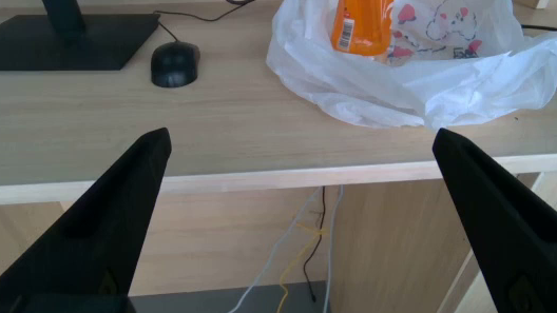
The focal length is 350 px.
- What's the camera depth reading for the spot at (275, 295) in mm? Answer in JSON.
- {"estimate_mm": 1123}
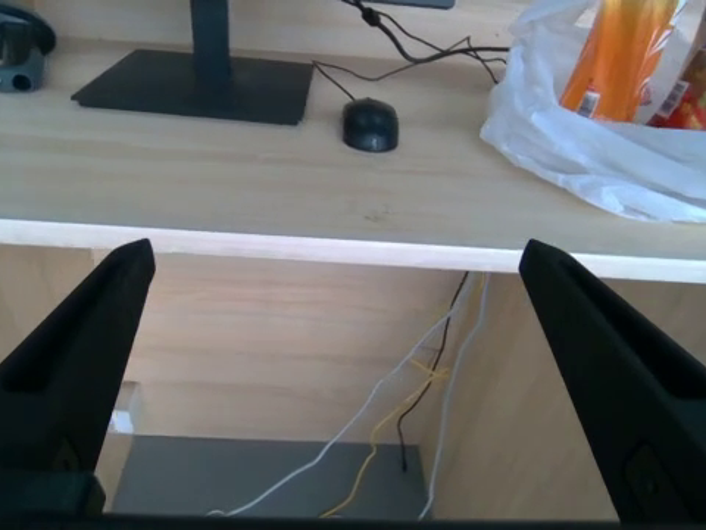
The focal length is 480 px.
- What's the camera depth reading for the spot at (677, 164) in mm? Answer in JSON.
- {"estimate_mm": 352}
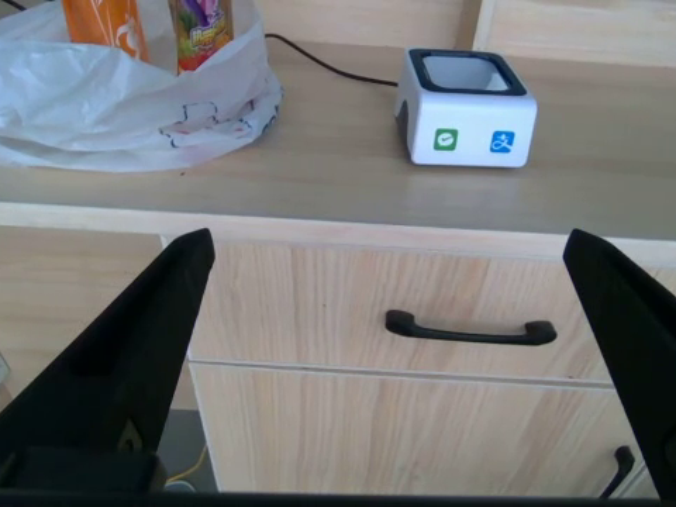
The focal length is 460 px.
- What's the camera depth reading for the spot at (513, 462) in mm? Answer in JSON.
- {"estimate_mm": 466}
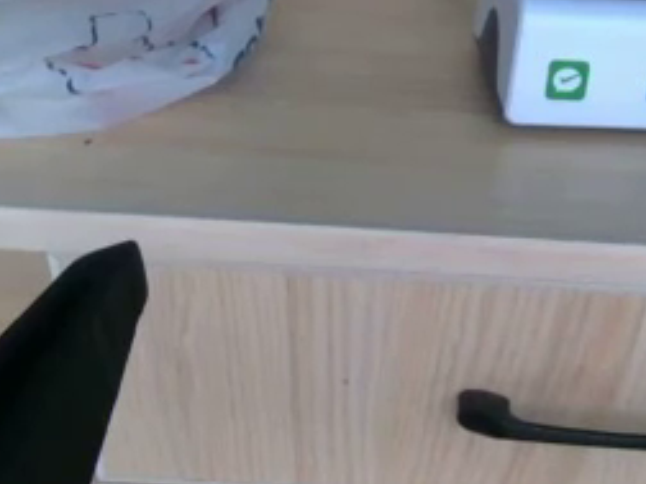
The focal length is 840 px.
- What's the camera depth reading for the spot at (88, 290) in mm? Answer in JSON.
- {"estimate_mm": 114}
